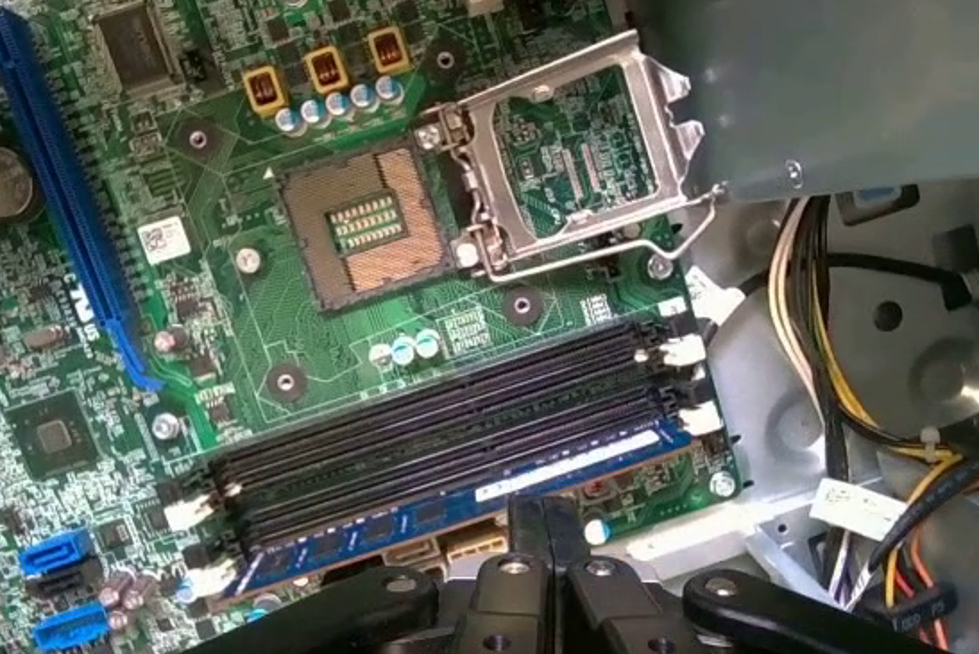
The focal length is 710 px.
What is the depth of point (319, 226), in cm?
20.5
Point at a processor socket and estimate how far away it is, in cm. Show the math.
Location: (367, 230)
Edges: (342, 157), (388, 291)
Size in the image = sqrt((388 - 342)**2 + (291 - 157)**2) = 142 px
Real size ~ 4.1 cm
Depth = focal length * real size / size in the image = 710 * 4.1 / 142 = 20.5 cm
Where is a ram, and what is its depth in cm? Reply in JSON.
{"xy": [421, 515], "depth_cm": 19.9}
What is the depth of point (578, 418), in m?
0.213
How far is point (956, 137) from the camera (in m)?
0.098
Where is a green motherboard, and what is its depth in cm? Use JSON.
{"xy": [242, 373], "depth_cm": 21.2}
